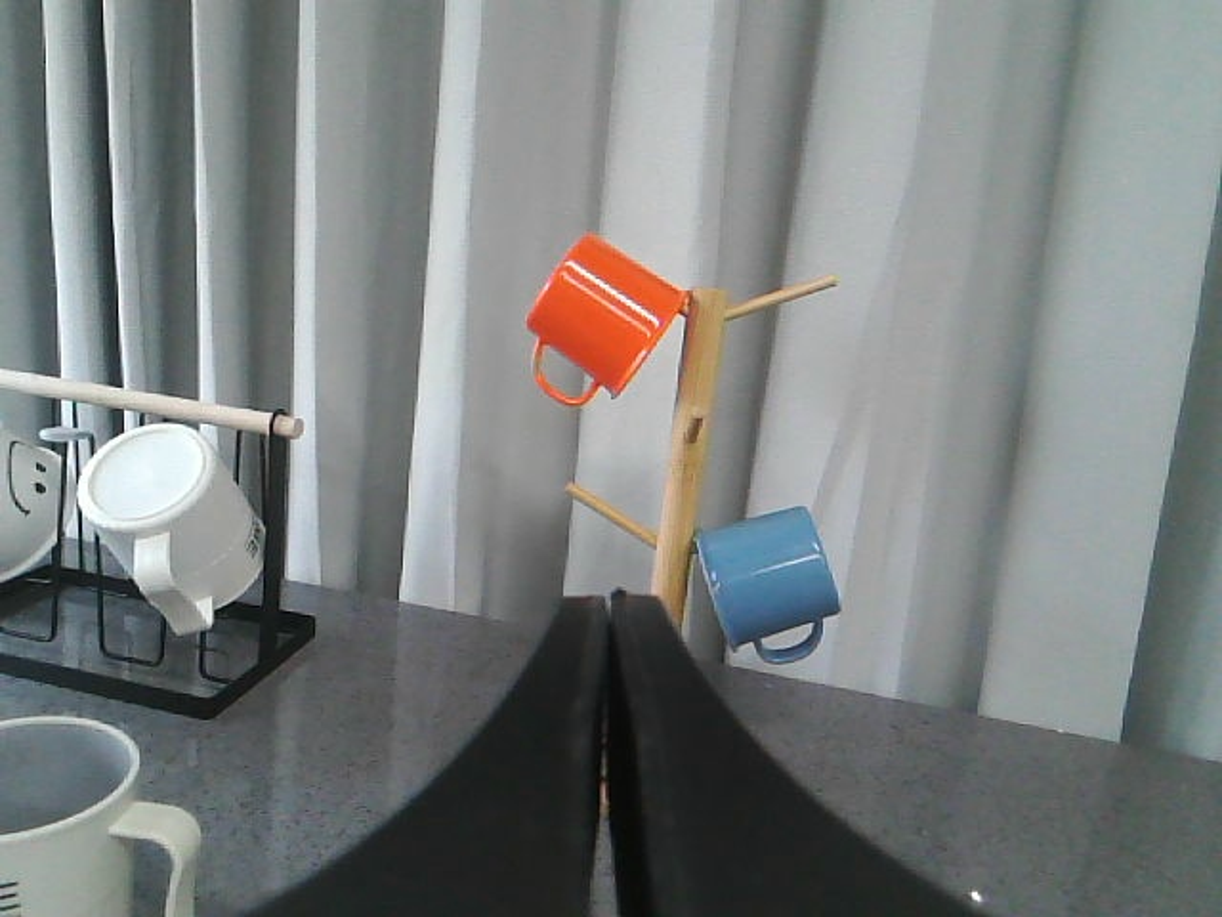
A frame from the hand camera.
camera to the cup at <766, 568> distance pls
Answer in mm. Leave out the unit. 530
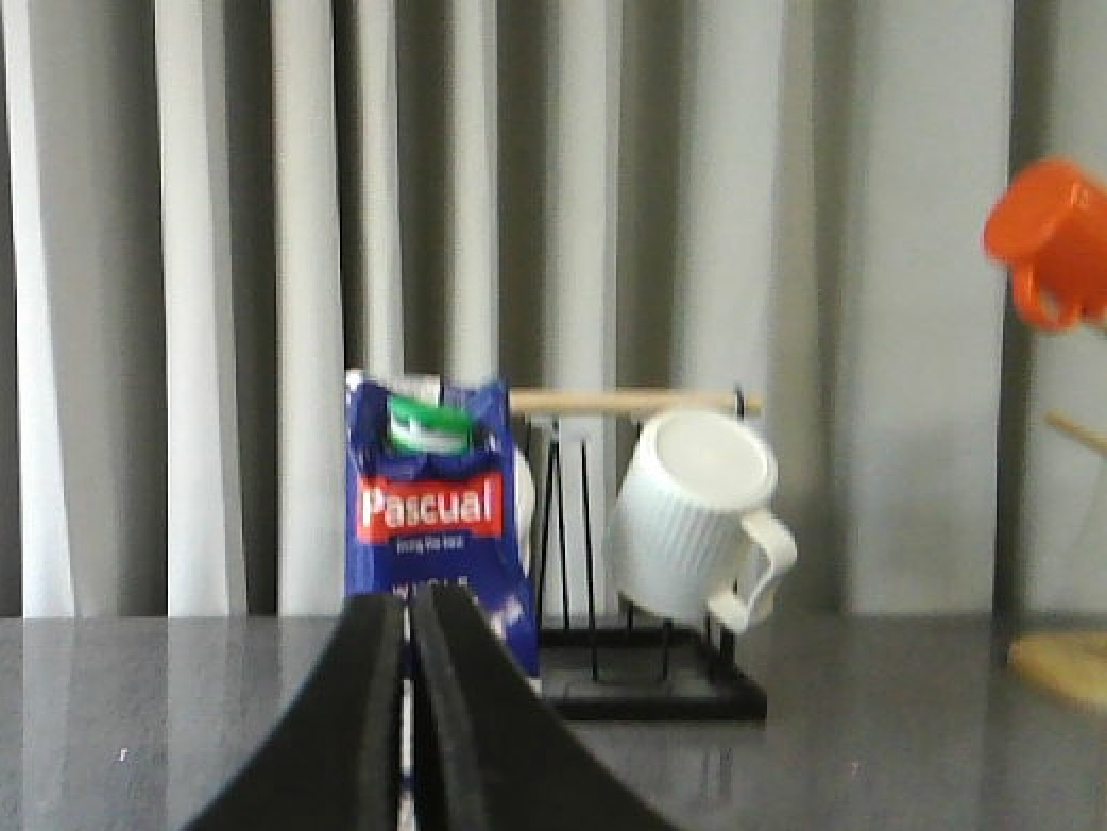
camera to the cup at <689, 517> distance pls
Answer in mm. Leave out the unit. 556
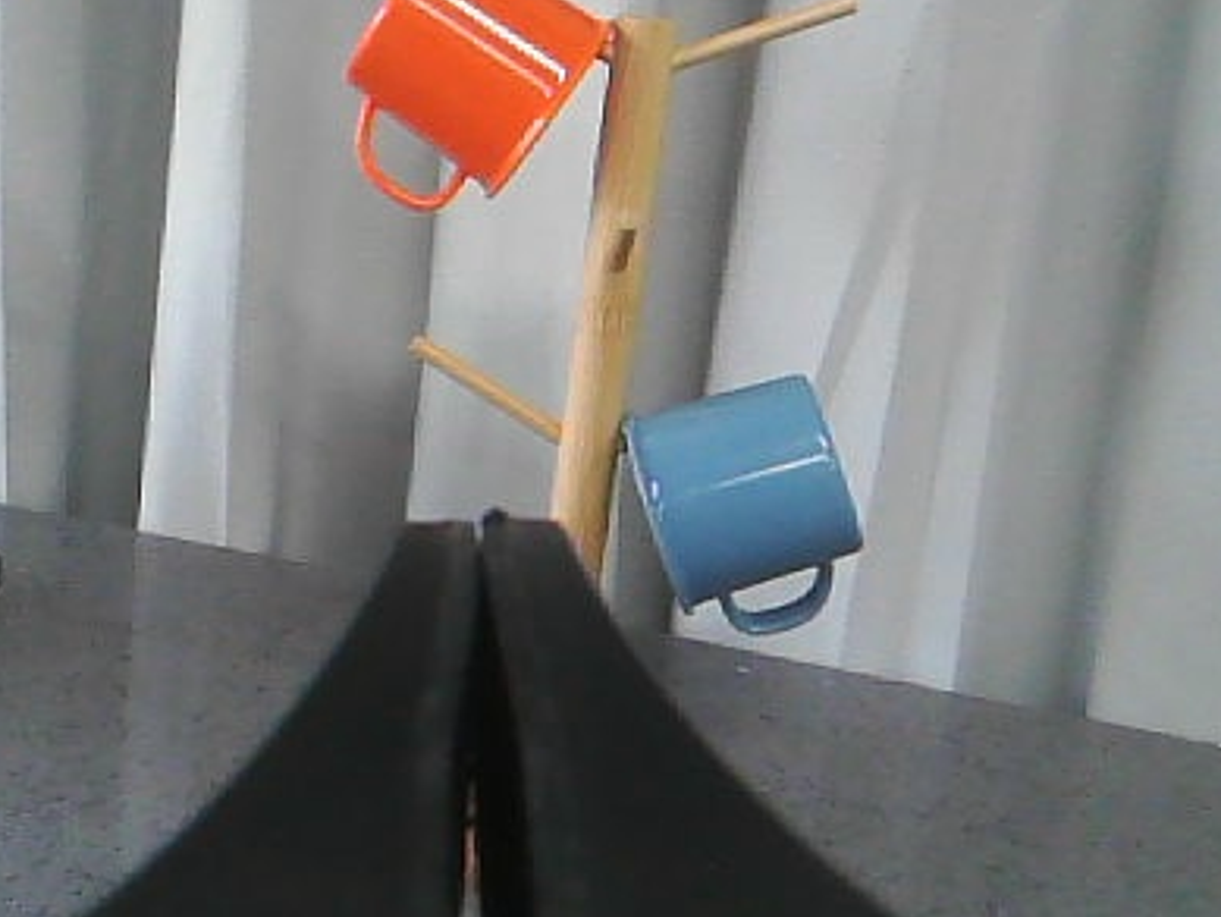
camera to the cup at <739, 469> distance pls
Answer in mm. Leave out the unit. 531
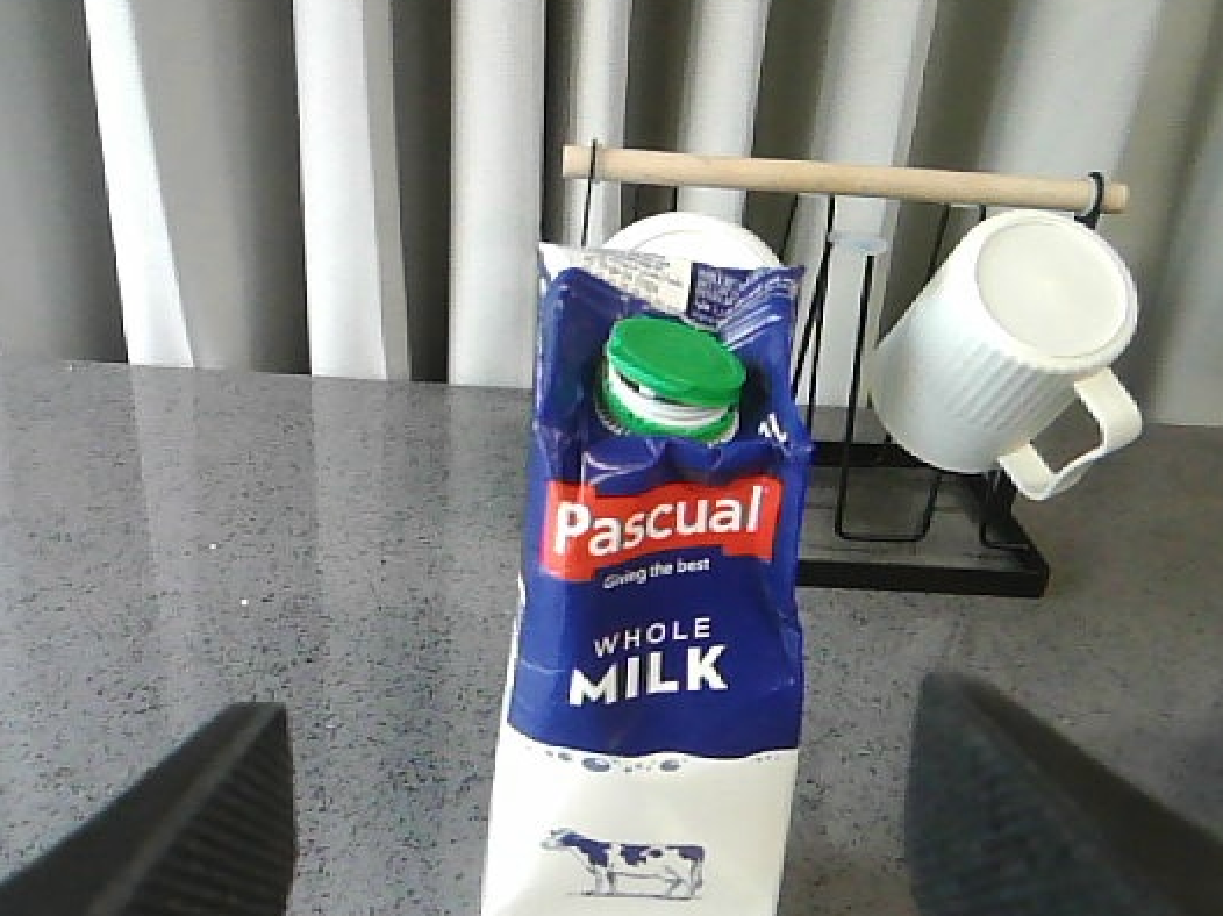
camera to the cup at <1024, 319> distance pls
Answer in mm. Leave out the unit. 442
